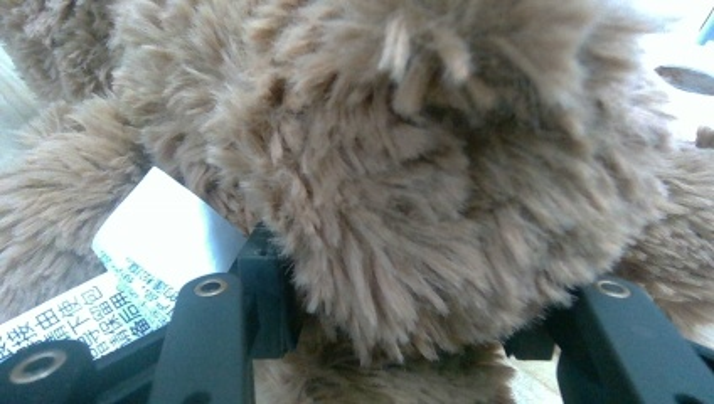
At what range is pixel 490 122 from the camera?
2.41 inches

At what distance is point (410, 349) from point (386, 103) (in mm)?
47

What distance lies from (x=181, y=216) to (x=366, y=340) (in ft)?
0.191

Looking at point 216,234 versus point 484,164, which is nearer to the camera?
point 484,164

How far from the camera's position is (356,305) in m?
0.069

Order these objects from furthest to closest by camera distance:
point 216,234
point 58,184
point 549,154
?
1. point 58,184
2. point 216,234
3. point 549,154

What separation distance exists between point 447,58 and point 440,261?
0.113 ft

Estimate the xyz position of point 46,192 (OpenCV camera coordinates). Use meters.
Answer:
(-0.096, -0.003, 0.113)

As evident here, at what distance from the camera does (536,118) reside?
0.058 meters

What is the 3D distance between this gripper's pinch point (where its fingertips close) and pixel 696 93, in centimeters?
29.5

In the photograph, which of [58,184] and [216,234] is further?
[58,184]

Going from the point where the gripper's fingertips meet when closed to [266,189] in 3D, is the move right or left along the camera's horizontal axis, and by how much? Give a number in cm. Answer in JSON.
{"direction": "left", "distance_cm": 2.6}

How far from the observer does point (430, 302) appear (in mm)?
67

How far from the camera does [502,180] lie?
6.3 cm

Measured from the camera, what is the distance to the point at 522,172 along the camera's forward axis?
6.2 cm

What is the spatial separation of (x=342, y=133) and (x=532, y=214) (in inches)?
1.41

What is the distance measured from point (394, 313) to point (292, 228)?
25 millimetres

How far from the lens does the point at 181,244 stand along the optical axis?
93 mm

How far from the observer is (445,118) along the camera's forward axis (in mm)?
62

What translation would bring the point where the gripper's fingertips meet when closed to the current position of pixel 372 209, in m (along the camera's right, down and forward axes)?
(-0.006, -0.005, -0.046)

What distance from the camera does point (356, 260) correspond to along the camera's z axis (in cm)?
6.7

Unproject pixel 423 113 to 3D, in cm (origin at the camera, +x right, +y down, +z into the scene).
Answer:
(1.1, -1.5, 6.2)

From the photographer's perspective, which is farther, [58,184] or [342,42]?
[58,184]

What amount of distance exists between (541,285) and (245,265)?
56 mm

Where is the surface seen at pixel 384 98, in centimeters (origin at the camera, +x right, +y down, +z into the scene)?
(0.5, -1.8, 6.3)

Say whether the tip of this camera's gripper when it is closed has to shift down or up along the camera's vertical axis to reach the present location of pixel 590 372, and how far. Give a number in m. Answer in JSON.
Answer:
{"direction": "down", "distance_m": 0.024}

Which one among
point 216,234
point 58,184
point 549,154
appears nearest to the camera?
point 549,154
